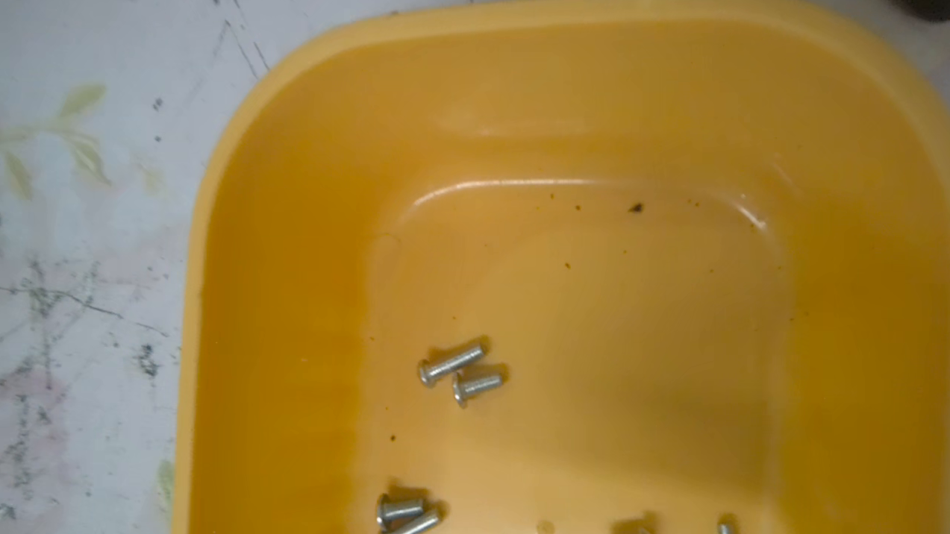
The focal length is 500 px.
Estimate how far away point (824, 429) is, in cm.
13.1
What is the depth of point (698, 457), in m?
0.15
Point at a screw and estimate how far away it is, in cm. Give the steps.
Location: (430, 372)
Opposite edges: (419, 376), (485, 352)
Apparent size = sqrt((485 - 419)^2 + (376 - 352)^2) = 70 px
Physical size: about 2.4 cm
Distance from the camera = focal length * physical size / apparent size = 500 * 2.4 / 70 = 17.1 cm
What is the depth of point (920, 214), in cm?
9.0
